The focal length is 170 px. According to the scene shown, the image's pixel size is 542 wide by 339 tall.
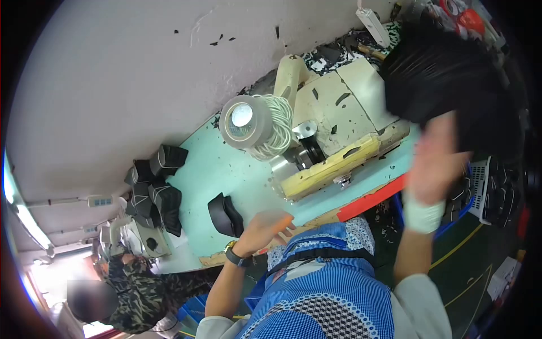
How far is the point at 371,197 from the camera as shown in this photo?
1.469ft

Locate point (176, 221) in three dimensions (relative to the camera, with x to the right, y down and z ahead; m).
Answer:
(-0.422, 0.232, 0.661)

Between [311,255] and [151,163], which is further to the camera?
[151,163]

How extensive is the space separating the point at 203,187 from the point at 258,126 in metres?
0.57

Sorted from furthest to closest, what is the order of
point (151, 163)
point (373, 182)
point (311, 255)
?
point (151, 163) > point (373, 182) > point (311, 255)

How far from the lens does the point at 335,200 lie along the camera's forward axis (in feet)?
1.60

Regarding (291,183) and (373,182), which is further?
(373,182)

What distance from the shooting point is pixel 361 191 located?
1.509 feet

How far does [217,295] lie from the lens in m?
0.30

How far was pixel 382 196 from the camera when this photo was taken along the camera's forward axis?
0.43 metres

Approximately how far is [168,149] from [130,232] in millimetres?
630

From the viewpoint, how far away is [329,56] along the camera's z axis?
47.5cm

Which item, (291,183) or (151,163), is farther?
(151,163)

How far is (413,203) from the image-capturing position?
6.62 inches

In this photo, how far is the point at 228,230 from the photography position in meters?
0.55

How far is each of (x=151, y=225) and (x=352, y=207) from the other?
2.872 feet

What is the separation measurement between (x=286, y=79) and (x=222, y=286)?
16.94 inches

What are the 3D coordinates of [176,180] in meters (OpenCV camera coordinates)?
(-0.441, 0.050, 0.717)

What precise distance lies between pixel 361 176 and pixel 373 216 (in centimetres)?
88.8

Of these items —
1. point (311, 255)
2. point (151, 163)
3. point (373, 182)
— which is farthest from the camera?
point (151, 163)

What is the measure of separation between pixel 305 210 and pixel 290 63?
41.1 cm

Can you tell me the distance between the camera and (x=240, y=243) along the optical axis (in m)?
0.33

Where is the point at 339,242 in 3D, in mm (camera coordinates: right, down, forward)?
(158, 172, 358)
